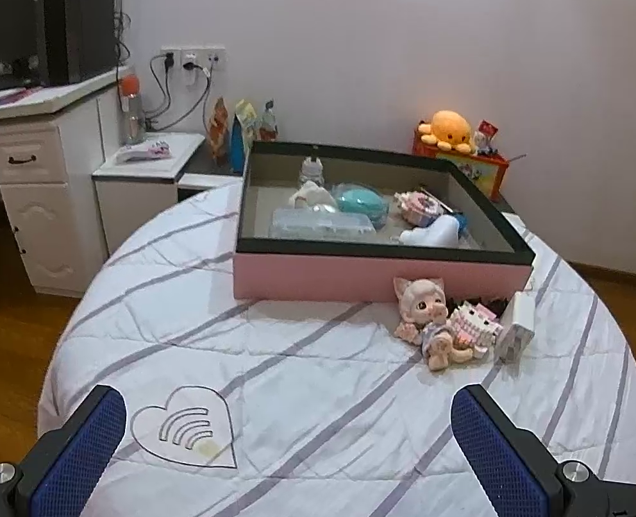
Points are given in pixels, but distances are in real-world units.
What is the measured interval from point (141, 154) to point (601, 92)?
1.857 m

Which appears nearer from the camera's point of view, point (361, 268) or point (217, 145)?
point (361, 268)

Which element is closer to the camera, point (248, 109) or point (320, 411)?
point (320, 411)

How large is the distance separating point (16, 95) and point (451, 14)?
4.953ft

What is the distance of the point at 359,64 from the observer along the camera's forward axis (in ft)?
4.283

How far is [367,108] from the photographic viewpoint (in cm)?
140.0

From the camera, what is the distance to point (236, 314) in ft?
1.021

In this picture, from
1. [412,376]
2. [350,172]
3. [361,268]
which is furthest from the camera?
[350,172]

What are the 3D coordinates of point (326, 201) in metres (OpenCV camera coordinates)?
(0.009, -0.057, 0.390)

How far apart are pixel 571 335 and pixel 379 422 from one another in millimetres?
239

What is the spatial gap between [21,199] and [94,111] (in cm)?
37.2

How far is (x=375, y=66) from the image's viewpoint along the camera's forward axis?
51.55 inches

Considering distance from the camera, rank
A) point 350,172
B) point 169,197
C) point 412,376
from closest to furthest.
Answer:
point 412,376, point 350,172, point 169,197

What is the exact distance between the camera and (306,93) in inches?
53.77

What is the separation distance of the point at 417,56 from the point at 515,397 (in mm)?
1335

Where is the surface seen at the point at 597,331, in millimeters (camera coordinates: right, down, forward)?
(307, 75, 346)

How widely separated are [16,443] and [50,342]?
392mm

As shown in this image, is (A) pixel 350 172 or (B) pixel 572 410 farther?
(A) pixel 350 172

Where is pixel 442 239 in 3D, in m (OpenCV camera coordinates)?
(0.115, -0.018, 0.351)

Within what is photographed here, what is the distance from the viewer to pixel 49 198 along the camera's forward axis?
1.000 m

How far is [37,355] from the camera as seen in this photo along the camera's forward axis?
1.016m

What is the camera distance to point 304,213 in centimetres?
33.3

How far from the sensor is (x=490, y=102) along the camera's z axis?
1.365m
